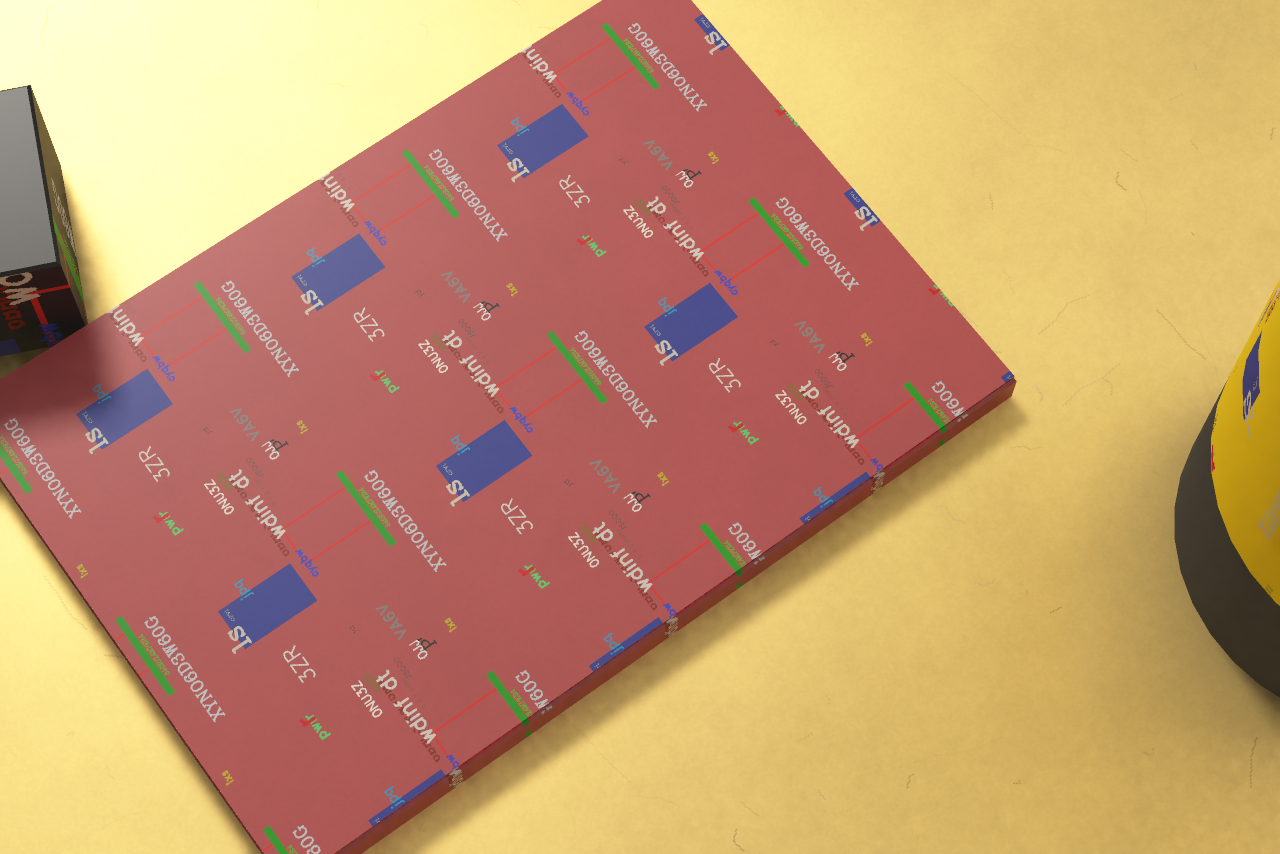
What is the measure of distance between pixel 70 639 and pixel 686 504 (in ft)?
0.45

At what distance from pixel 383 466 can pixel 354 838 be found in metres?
0.08

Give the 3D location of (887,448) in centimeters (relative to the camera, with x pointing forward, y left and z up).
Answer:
(60.8, -5.4, -0.5)

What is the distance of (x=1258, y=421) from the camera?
21.09 inches

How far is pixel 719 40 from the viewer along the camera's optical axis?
64.7 centimetres

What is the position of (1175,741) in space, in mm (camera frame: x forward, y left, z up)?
(594, -114, -67)

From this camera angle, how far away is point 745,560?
1.962 feet

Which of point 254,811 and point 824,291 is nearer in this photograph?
point 254,811

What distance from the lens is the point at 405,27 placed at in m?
0.66

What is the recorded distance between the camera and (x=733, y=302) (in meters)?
0.62

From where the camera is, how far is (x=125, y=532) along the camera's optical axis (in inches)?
23.55

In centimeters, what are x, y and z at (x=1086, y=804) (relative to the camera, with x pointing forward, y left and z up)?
(58.8, -9.4, -8.0)

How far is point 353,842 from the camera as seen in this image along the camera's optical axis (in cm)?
57.4

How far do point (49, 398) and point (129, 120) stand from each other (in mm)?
76

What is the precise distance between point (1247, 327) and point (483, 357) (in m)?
0.17

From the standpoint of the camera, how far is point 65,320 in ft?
2.02

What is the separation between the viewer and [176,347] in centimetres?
61.5

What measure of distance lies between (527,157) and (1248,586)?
18.9 cm

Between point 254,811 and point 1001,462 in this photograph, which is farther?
point 1001,462
